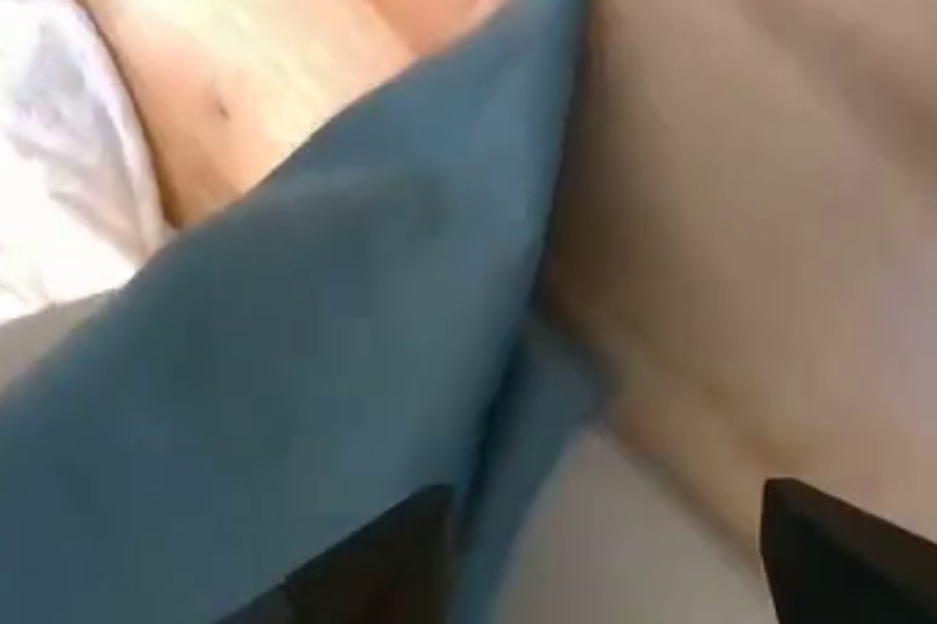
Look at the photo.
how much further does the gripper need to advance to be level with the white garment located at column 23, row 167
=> Approximately 23.5 cm.
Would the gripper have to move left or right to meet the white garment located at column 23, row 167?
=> Left.
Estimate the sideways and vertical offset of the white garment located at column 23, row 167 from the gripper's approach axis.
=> Left: 22.0 cm and up: 2.6 cm.
